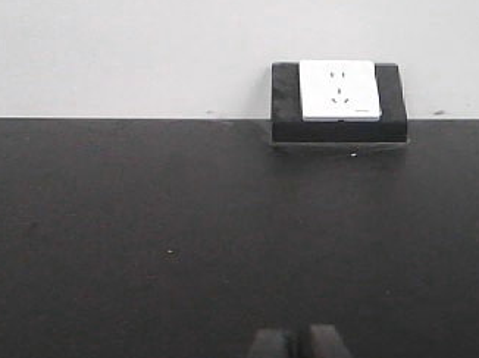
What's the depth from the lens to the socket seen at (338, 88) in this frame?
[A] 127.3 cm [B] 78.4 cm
[B]
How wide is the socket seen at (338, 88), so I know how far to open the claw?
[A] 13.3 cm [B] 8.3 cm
[B]
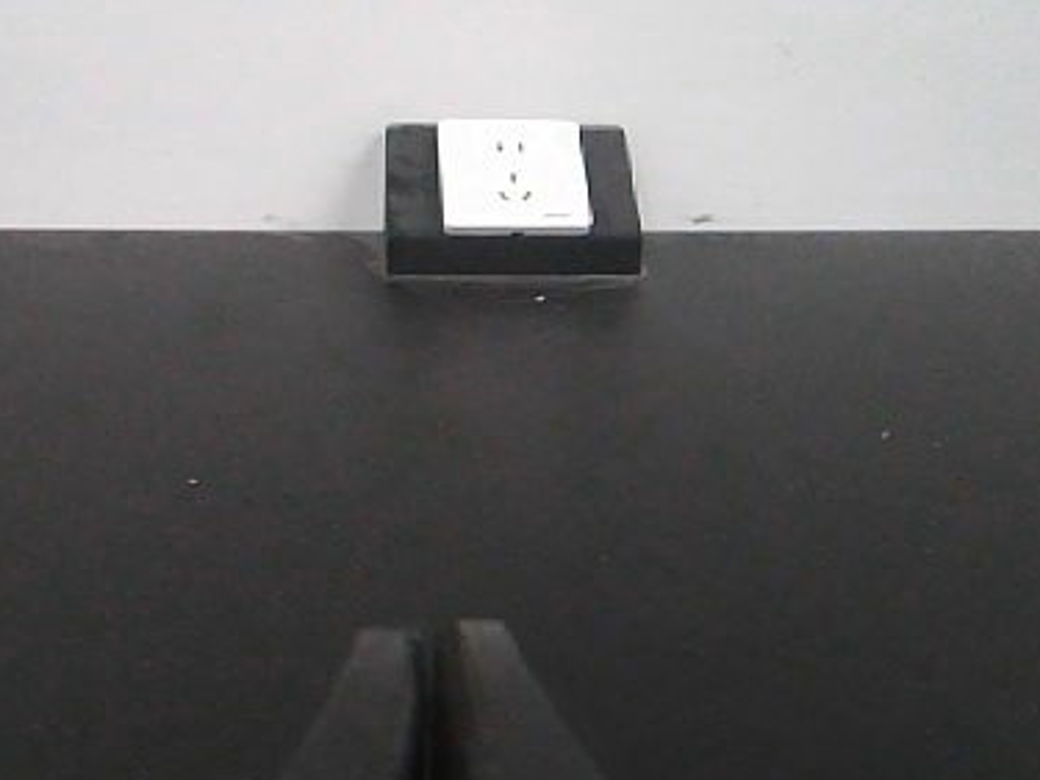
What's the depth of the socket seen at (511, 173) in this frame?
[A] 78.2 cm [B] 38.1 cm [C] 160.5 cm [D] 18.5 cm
[A]
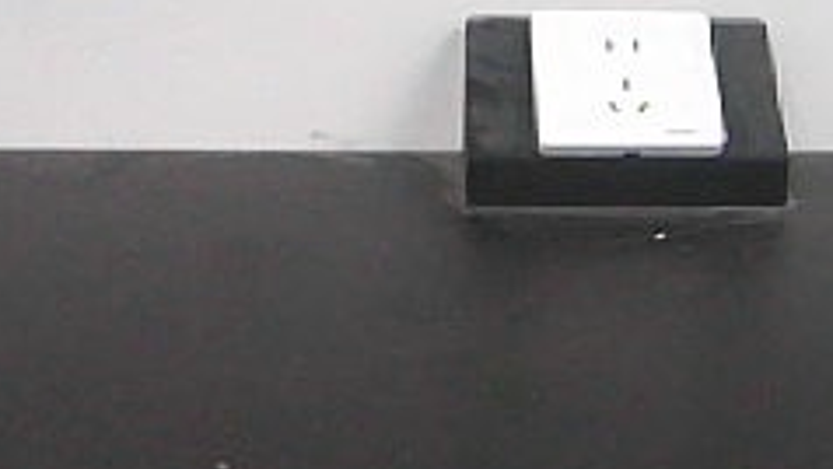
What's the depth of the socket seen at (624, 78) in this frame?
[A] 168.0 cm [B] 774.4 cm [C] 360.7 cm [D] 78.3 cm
[D]
